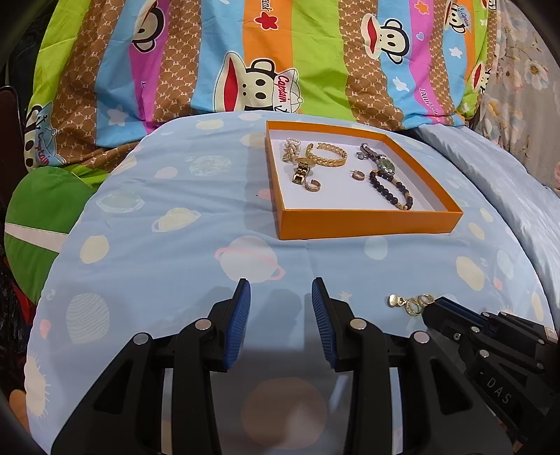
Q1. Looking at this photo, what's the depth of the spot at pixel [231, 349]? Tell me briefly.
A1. Approximately 7.2 cm.

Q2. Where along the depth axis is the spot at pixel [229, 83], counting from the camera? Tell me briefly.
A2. 41.5 cm.

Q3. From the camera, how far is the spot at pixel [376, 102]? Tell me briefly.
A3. Around 45.6 cm.

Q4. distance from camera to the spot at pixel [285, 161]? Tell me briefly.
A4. Depth: 26.0 cm.

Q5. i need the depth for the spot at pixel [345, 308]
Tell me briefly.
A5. 9.0 cm, roughly.

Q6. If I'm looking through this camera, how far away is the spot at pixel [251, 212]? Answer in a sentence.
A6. That's 19.2 cm.

